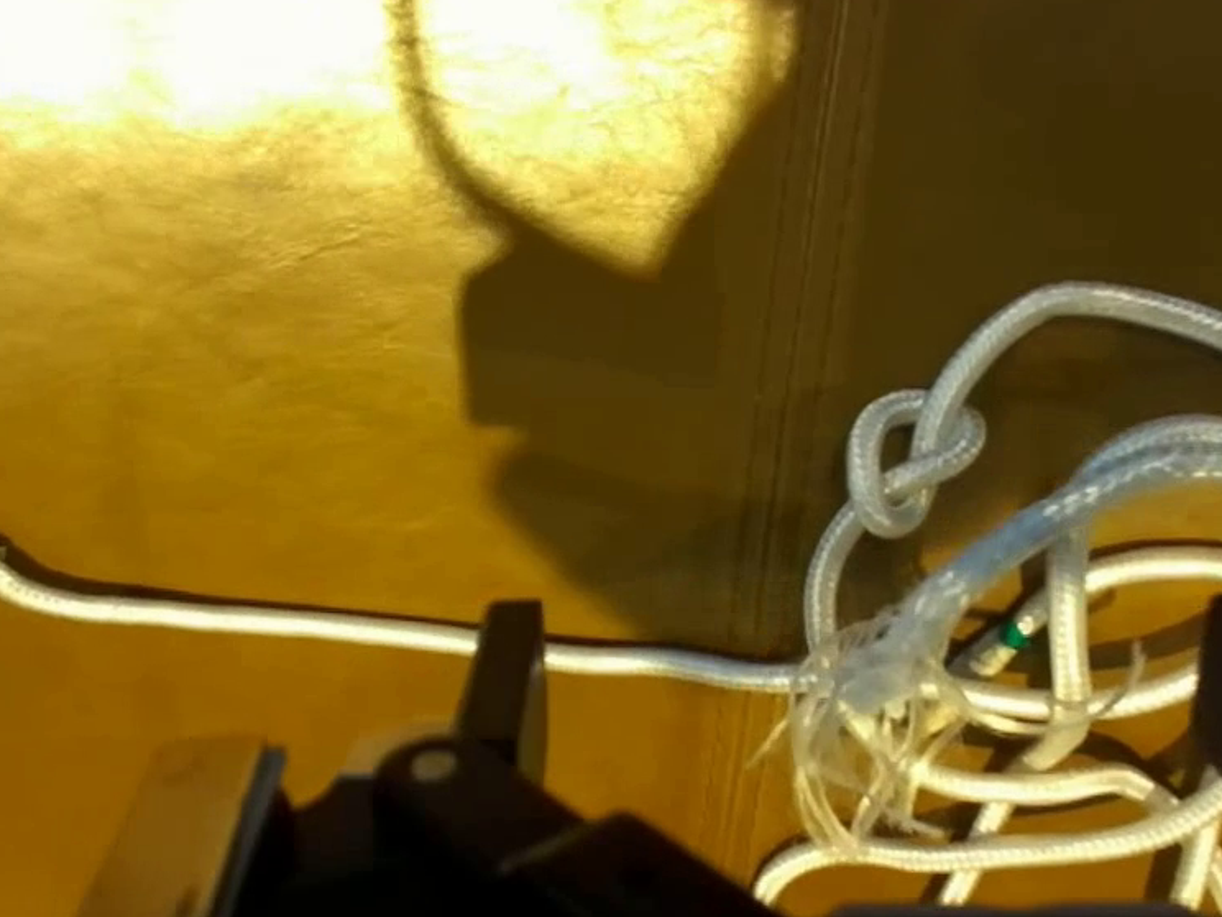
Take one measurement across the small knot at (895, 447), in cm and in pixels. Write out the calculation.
Real span ≈ 2.0 cm
Opposite edges: (859, 416), (937, 484)
Span in the image = √((937 − 859)² + (484 − 416)²) = 103 px
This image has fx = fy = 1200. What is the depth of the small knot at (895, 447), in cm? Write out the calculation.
Distance from the camera = focal length × real span ÷ span in the image = 1200 × 2.0 ÷ 103 = 23.3 cm
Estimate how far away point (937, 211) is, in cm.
21.9
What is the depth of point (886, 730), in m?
0.247
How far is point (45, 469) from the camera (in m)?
0.256
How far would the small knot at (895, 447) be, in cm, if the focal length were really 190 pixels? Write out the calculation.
Distance from the camera = focal length × real span ÷ span in the image = 190 × 2.0 ÷ 103 = 3.7 cm
